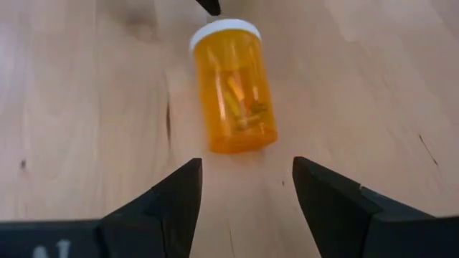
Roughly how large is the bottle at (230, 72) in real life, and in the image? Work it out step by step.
Actual span ~ 7.5 cm
Edges: (220, 19), (245, 151)
Span in the image = sqrt((245 - 220)**2 + (151 - 19)**2) = 134 px
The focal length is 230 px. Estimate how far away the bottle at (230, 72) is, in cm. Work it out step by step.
Distance from the camera = focal length * actual span / span in the image = 230 * 7.5 / 134 = 12.9 cm
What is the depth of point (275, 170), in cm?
14.2
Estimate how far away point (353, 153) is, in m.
0.15
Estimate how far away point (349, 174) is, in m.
0.14
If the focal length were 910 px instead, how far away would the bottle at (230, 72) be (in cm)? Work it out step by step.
Distance from the camera = focal length * actual span / span in the image = 910 * 7.5 / 134 = 50.9 cm
